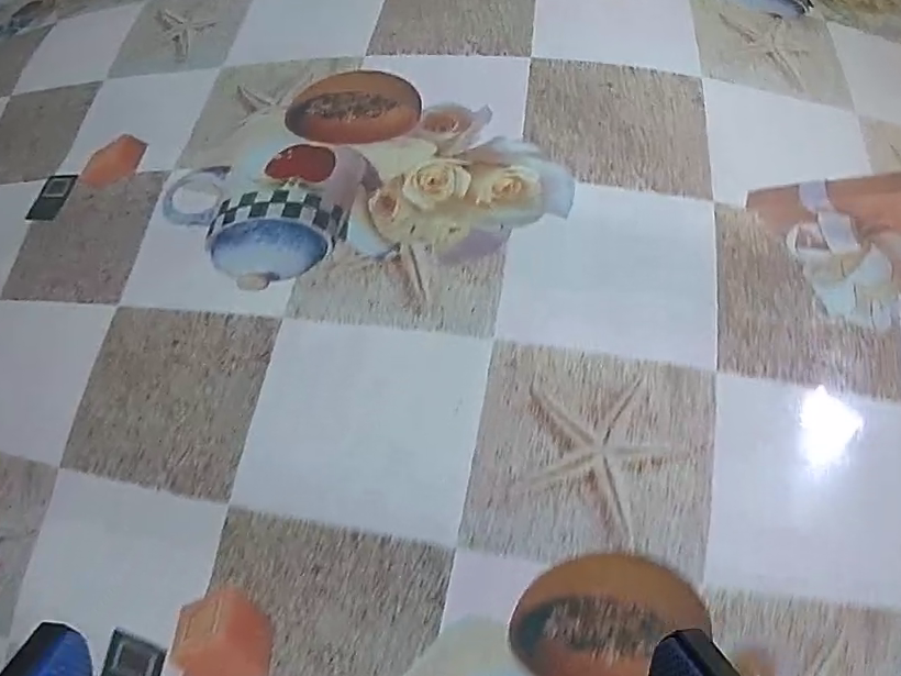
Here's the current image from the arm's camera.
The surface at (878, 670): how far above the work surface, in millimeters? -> It's 0 mm up.
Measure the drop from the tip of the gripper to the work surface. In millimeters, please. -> The tips are 45 mm up.
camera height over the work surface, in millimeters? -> The camera is at 176 mm.
